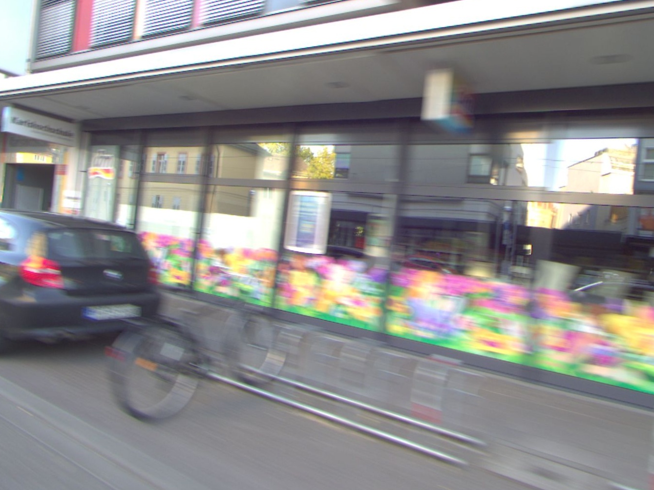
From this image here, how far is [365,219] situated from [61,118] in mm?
10516

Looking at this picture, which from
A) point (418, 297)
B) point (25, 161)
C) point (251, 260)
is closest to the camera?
point (418, 297)

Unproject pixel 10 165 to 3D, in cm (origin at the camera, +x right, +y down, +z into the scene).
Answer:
(-868, -210, 1457)

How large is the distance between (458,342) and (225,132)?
569 centimetres

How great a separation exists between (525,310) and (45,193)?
14632 millimetres

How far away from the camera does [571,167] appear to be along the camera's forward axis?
23.4 ft

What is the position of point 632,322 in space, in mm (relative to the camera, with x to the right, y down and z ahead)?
(3391, 828, 4976)

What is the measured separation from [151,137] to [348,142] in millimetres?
5020

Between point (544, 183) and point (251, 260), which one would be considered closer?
point (544, 183)

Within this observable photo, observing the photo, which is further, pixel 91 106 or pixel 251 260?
pixel 91 106

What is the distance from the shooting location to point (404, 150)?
6838 mm

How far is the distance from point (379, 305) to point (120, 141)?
7.39 metres

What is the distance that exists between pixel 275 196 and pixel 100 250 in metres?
3.21

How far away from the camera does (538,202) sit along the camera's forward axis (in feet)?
18.5

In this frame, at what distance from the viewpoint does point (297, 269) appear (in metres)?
7.91

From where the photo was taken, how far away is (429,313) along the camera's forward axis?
6451 millimetres

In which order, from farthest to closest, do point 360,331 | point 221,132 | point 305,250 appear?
point 221,132, point 305,250, point 360,331

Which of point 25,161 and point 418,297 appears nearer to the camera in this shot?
point 418,297

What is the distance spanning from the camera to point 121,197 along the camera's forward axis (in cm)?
1136

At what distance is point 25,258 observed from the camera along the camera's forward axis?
4964 millimetres

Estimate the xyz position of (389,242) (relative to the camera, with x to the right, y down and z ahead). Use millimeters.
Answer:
(896, -37, 6759)

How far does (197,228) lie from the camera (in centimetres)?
957

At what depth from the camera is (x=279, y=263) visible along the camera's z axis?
8.08 metres
